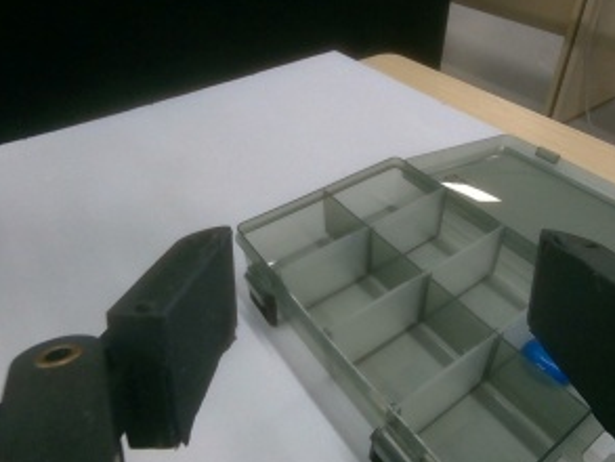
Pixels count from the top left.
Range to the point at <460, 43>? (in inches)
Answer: about 105.0 inches
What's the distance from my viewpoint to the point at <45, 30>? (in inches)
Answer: about 28.1 inches
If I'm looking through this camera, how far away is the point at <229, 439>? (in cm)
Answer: about 22.0 centimetres
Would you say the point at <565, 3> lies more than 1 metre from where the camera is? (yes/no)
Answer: yes
